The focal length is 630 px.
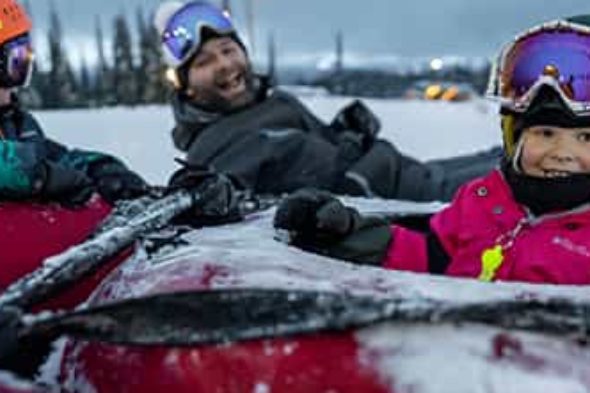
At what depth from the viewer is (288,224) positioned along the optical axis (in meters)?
2.32

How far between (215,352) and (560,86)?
1.61 metres

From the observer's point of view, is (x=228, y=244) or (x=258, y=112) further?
(x=258, y=112)

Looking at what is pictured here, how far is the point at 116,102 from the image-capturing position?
47.0m

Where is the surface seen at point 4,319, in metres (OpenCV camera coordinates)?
(-0.50, 0.21, 1.15)

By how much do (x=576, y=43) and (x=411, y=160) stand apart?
2.84 m

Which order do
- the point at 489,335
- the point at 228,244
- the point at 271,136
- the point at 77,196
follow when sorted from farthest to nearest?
the point at 271,136, the point at 77,196, the point at 228,244, the point at 489,335

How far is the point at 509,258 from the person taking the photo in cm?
217

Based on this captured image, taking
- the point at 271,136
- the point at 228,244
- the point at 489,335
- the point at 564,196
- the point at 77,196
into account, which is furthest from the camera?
the point at 271,136

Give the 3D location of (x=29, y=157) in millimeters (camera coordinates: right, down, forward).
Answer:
(-931, -134, 2369)

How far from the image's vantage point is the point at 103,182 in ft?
8.94

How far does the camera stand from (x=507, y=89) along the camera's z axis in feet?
7.66

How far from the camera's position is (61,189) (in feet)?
7.93

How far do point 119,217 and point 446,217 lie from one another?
133 cm

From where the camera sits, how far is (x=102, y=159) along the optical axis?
3.34m

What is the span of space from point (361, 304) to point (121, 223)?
1231 mm

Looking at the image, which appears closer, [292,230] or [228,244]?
[228,244]

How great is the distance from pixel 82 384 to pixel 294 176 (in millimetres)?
3297

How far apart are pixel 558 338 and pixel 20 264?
68.9 inches

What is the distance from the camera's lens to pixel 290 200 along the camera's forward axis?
2.33 m

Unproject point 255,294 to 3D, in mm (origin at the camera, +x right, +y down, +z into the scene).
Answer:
(-70, 176, 1143)

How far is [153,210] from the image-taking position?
83.9 inches

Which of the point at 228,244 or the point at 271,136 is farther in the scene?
the point at 271,136
